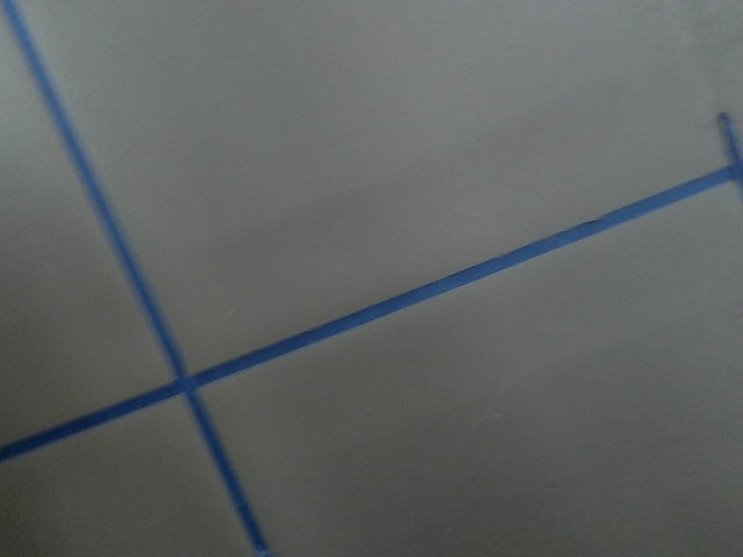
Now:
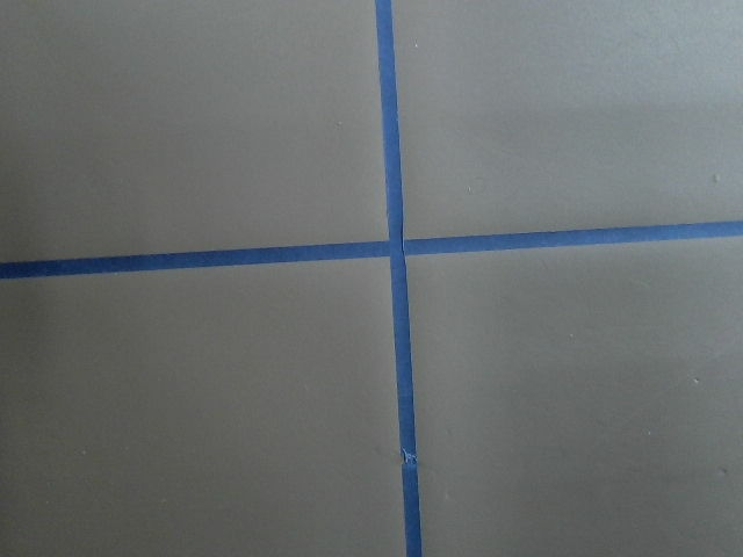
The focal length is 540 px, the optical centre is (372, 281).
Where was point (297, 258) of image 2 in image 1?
[108, 419]
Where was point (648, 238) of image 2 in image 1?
[407, 303]
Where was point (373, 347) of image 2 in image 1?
[198, 473]
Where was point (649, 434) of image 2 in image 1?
[468, 474]
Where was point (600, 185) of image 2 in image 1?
[346, 270]
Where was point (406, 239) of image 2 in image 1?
[193, 373]
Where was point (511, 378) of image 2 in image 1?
[326, 463]
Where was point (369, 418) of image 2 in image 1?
[217, 532]
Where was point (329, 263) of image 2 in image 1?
[135, 416]
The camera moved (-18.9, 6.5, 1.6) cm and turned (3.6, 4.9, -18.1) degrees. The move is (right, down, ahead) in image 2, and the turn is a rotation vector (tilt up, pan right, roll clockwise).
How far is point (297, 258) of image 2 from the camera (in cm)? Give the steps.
Match in image 1: (108, 419)
Lens distortion: small
With the camera's turn undone = (108, 419) rotated by (-3.6, -4.9, 18.1) degrees = (7, 360)
Disparity in x = 7 - 297 = -290 px
Pixels from centre = 7 - 372 = -365 px
Depth = (focal length * move right - pixels from centre * move ahead) / disparity = (540 * (-18.9) - (-365) * 1.6) / (-290) = (-10206 - (-584)) / (-290) = -9622 / (-290) = 33.2 cm
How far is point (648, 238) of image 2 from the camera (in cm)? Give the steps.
Match in image 1: (407, 303)
Lens distortion: small
With the camera's turn undone = (407, 303) rotated by (-3.6, -4.9, 18.1) degrees = (348, 339)
Disparity in x = 348 - 648 = -300 px
Pixels from centre = 348 - 372 = -24 px
Depth = (focal length * move right - pixels from centre * move ahead) / disparity = (540 * (-18.9) - (-24) * 1.6) / (-300) = (-10206 - (-38.4)) / (-300) = -10167.6 / (-300) = 33.9 cm
